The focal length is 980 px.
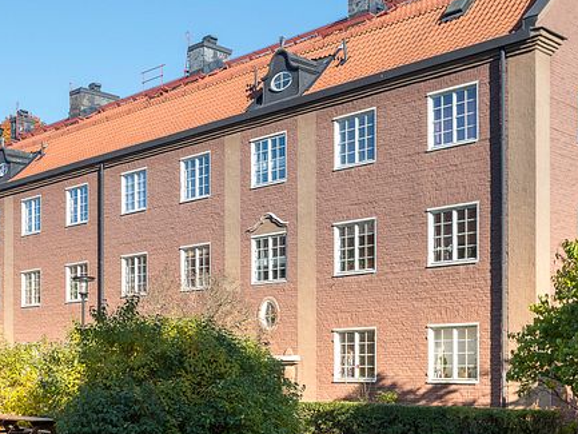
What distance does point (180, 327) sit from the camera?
55.5 ft

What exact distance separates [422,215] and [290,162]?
5179 millimetres

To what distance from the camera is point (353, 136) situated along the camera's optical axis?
25.6 m

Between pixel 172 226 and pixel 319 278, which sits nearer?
pixel 319 278

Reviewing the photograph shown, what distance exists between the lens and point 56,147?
3929 centimetres

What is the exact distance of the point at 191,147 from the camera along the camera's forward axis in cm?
3085

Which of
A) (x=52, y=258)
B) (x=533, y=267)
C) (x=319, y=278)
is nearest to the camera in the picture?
(x=533, y=267)

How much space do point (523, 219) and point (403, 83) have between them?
5.00 m

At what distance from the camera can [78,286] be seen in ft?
114

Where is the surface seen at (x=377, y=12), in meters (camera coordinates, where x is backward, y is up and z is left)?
(-30.46, 6.41, -2.76)

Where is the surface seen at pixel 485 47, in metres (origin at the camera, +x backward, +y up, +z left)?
(-22.16, 3.88, -4.49)

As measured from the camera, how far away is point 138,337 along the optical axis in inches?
637

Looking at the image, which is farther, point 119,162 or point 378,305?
point 119,162

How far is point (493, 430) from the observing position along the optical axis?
1947 centimetres

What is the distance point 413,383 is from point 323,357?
10.7 ft

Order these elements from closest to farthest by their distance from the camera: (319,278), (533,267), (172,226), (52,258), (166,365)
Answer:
(166,365), (533,267), (319,278), (172,226), (52,258)

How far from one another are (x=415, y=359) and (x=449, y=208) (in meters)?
3.64

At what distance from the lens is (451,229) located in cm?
2279

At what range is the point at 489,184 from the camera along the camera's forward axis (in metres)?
22.0

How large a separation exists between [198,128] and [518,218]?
12.2 metres

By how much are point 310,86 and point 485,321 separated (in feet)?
29.5

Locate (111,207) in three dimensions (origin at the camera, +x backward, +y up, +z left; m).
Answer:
(-33.99, 0.33, 6.15)
